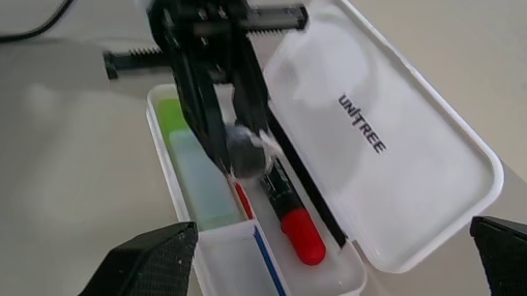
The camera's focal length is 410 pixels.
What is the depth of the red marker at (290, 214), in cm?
25.2
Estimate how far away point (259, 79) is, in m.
0.21
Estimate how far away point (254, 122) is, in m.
0.21
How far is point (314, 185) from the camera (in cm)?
26.7
